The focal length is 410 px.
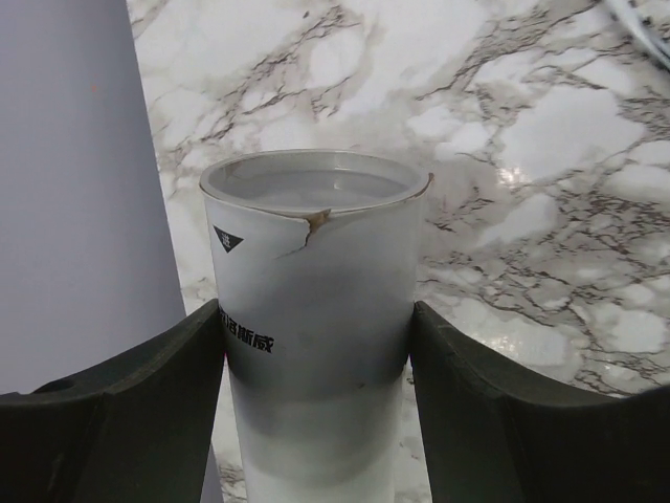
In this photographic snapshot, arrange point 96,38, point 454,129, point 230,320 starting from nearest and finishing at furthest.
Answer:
point 230,320 < point 454,129 < point 96,38

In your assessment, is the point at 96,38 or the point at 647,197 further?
the point at 96,38

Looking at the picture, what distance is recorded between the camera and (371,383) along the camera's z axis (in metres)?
0.122

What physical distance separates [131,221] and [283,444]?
251 mm

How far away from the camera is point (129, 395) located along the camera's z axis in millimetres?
74

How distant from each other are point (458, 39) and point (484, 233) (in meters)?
0.097

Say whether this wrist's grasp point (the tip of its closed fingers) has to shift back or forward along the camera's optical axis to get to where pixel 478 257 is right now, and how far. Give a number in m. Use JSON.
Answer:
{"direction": "forward", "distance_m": 0.067}

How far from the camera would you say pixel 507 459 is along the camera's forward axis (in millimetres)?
63

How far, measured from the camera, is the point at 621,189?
183 mm

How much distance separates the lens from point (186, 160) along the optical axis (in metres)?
0.294

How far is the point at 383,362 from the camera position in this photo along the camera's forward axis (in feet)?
0.401

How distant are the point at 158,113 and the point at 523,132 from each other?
0.247 meters

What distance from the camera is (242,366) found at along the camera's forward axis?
0.122m

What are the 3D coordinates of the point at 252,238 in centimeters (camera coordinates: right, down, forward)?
(-2.0, -0.4, 9.9)

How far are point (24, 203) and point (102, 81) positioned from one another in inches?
4.34

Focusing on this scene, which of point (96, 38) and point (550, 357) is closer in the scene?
point (550, 357)

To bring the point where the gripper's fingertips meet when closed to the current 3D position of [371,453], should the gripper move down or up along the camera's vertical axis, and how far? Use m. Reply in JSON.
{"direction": "down", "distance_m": 0.046}

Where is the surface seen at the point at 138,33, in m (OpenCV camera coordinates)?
(-0.143, -0.161, 0.292)

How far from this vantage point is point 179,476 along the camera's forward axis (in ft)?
0.317

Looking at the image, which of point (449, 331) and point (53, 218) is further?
point (53, 218)

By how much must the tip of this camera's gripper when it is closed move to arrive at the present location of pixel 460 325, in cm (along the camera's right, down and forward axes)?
(7.4, 2.0, 7.9)

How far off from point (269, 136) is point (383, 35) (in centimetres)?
9.0

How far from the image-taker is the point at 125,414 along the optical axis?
72 mm

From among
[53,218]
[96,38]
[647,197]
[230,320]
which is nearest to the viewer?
[230,320]

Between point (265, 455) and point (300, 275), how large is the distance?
0.220 ft

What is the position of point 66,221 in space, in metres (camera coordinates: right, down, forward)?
(-0.184, -0.024, 0.275)

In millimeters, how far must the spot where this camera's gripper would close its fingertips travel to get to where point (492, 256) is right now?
110
